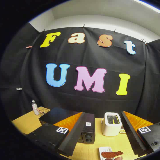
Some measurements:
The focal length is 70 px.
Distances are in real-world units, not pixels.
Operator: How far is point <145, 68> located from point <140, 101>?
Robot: 57.4 centimeters
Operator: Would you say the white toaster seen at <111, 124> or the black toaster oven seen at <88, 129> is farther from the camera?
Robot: the white toaster
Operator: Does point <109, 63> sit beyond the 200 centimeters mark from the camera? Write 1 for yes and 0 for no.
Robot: 0
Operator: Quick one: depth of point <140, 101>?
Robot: 69.6 centimeters
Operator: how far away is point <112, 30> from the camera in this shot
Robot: 80.6 centimeters
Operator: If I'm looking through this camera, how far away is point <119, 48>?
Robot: 77.4 centimeters
